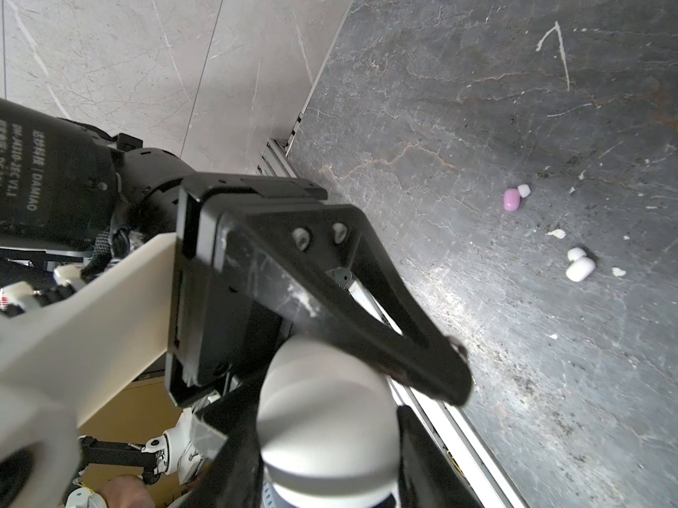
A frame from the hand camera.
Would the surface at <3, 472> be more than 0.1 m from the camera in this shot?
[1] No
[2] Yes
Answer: [1]
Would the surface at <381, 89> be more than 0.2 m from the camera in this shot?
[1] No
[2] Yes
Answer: [2]
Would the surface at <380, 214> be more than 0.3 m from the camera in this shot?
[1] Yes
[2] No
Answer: [1]
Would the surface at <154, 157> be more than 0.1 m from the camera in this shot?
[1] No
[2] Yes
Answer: [2]
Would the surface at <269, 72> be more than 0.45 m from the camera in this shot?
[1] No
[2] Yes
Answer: [2]
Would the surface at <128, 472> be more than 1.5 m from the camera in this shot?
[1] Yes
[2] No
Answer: [2]
